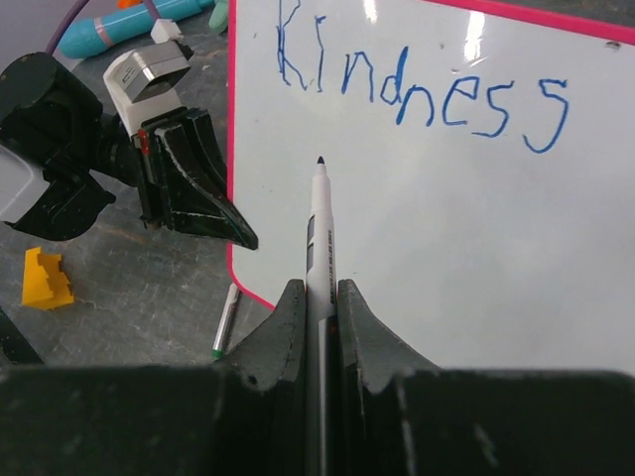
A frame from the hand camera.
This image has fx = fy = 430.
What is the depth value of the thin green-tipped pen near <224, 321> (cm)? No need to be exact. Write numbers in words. forty-three centimetres
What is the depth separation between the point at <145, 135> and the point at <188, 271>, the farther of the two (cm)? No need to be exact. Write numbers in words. twelve centimetres
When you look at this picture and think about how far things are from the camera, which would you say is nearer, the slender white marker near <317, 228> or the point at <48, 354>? the slender white marker near <317, 228>
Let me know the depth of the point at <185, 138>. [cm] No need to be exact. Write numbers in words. thirty-seven centimetres
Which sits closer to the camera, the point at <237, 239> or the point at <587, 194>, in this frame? the point at <587, 194>
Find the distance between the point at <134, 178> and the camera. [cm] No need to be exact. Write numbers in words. thirty-nine centimetres
